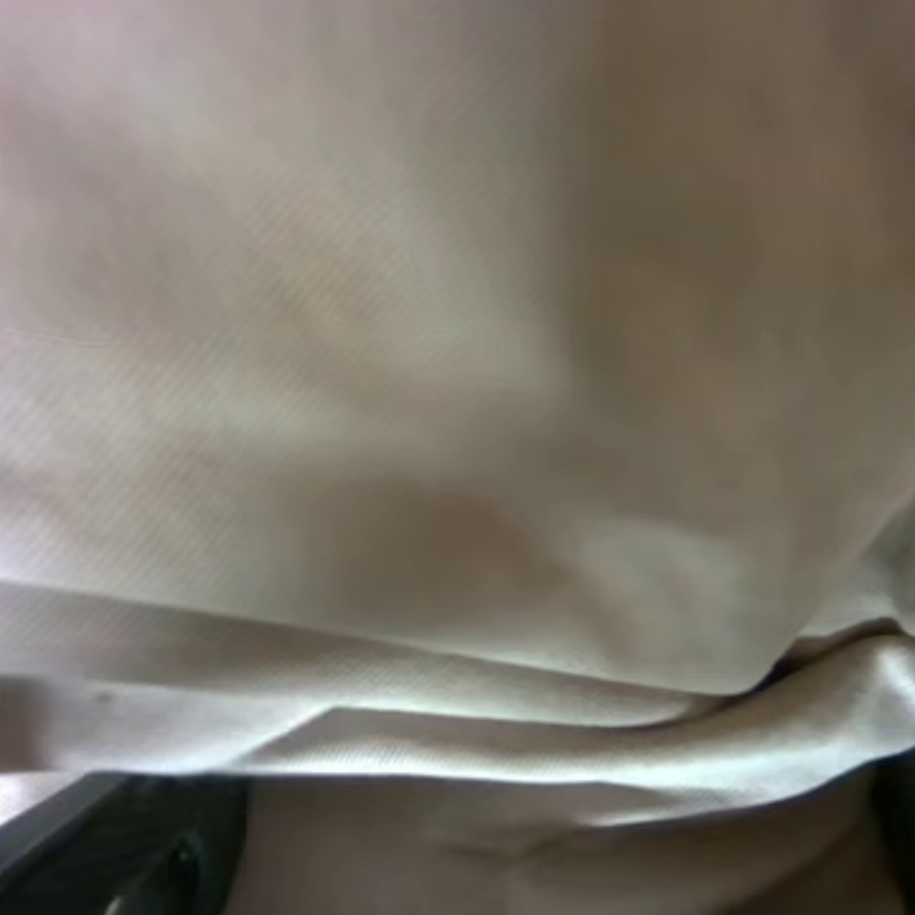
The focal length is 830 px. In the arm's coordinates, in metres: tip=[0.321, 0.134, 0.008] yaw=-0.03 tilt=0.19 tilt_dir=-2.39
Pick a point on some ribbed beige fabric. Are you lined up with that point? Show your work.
Ribbed beige fabric: pixel (423, 372)
Where the gripper would land: (562, 757)
Gap right in the image ≈ -0.011 m
Gap up in the image ≈ 0.051 m
Image right, in the arm's axes = (cos(yaw), sin(yaw)) = (cos(-0.03), sin(-0.03)) = (1.000, -0.030)
Image up, in the arm's axes = (-sin(yaw), cos(yaw)) = (0.030, 1.000)
Move = gap right · image right + gap up · image up = -0.011 · (1.000, -0.030) + 0.051 · (0.030, 1.000) = (-0.009, 0.051) m
Target = tip + move = (0.321, 0.134) + (-0.009, 0.051) = (0.312, 0.185) m
Length of the move = √((-0.009)² + 0.051²) = 0.052 m
Lined up (within 0.02 m)? 0.052 ≥ 0.02, so no
